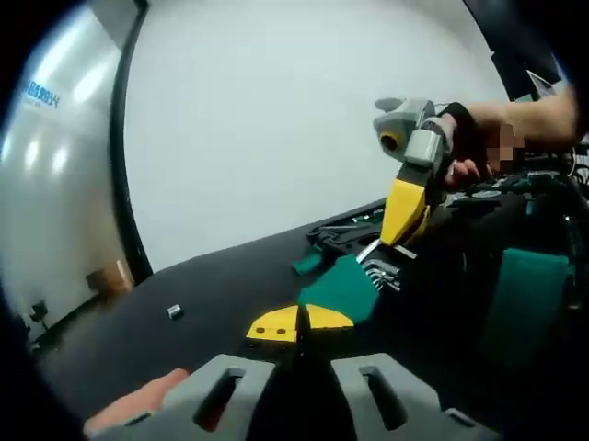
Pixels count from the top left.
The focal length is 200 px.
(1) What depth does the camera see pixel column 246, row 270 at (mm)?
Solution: Approximately 309 mm.
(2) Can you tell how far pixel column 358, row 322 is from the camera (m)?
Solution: Approximately 0.100 m.
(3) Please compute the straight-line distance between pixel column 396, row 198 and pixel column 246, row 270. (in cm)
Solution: 26.2 cm or so.
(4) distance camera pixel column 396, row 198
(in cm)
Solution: Around 12.3 cm.
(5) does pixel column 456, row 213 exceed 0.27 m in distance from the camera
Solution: no
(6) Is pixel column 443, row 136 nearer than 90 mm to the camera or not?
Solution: no
